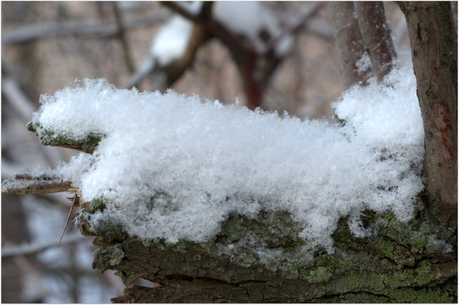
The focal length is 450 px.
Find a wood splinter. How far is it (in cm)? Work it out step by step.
Pixel: (68, 216)
Edge pixels: (58, 246), (77, 194)
Size in pixels = √((77 − 58)² + (246 − 194)²) = 55 px
Actual size ≈ 2.7 cm
Distance from the camera = focal length × actual size / size in pixels = 450 × 2.7 / 55 = 22.1 cm
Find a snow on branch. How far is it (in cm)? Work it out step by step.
Pixel: (237, 159)
Edge pixels: (39, 135), (422, 159)
Size in pixels = √((422 − 39)² + (159 − 135)²) = 384 px
Actual size ≈ 17.9 cm
Distance from the camera = focal length × actual size / size in pixels = 450 × 17.9 / 384 = 21.0 cm
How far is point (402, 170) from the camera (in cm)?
21.5
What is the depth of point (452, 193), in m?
0.205
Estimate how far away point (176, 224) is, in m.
0.202
